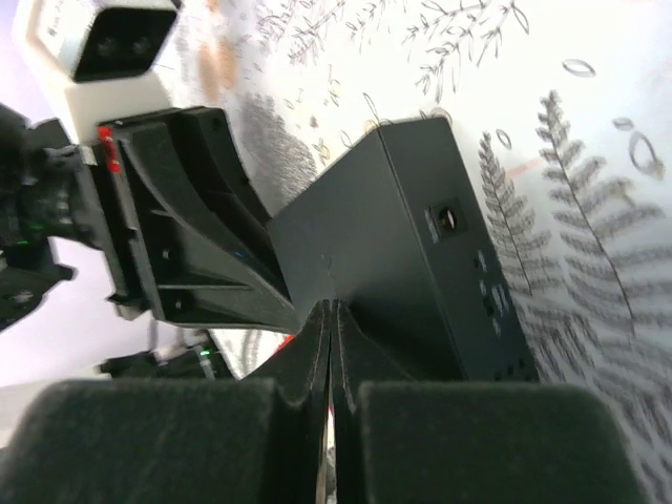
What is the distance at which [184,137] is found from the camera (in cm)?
20.7

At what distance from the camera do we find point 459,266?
0.109m

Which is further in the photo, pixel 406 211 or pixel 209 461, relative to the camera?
pixel 406 211

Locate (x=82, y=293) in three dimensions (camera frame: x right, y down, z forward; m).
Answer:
(-0.456, 0.066, 0.734)

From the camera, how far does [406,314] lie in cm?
11.6

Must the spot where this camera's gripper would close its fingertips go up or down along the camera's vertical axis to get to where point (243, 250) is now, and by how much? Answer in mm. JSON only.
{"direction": "up", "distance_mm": 22}

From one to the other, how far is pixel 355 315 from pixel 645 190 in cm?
8.7

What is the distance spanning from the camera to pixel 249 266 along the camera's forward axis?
191mm

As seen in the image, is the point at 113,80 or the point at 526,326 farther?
the point at 113,80

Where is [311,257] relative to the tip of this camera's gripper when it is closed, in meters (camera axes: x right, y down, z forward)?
(-0.008, -0.019, 0.012)

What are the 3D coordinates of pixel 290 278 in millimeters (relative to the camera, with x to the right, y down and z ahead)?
(-20, 10, 183)

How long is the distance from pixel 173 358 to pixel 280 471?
54.7cm

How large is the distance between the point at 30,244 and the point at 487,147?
0.273 metres

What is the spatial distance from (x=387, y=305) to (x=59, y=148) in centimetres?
21.4

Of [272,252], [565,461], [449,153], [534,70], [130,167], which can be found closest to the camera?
[565,461]

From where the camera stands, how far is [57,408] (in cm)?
3.3

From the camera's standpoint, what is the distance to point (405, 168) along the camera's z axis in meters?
0.106

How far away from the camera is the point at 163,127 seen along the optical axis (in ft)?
0.598

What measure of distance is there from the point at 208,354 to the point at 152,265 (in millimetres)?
384

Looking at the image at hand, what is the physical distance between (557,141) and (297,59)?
0.123m

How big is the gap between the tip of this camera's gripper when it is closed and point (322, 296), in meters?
0.014

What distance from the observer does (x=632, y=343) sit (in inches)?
3.60

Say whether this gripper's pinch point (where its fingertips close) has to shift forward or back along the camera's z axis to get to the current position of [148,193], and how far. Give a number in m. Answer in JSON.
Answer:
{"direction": "forward", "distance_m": 0.036}

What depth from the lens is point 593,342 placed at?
0.325ft

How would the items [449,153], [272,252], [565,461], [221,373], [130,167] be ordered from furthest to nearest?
[221,373], [272,252], [130,167], [449,153], [565,461]

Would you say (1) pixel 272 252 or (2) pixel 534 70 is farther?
(1) pixel 272 252

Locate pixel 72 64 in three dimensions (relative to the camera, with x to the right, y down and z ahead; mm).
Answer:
(-107, -78, 166)
